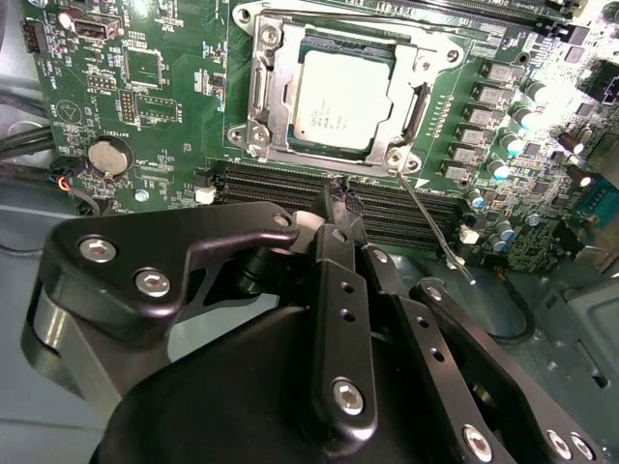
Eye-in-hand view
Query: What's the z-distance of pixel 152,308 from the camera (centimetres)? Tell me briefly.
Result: Approximately 6.7 centimeters.
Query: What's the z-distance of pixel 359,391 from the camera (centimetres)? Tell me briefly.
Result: Approximately 6.7 centimeters.
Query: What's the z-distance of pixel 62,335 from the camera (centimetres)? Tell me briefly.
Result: Approximately 7.1 centimeters.
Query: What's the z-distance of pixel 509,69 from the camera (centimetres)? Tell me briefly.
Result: Approximately 16.9 centimeters.
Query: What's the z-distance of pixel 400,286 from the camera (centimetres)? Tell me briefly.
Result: Approximately 11.6 centimeters.
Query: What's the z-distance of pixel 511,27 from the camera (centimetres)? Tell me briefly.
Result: Approximately 16.3 centimeters.
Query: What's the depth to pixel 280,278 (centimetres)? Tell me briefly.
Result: Its depth is about 11.2 centimeters.
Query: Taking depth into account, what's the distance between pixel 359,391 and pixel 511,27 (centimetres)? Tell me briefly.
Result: They're about 17.0 centimeters apart.
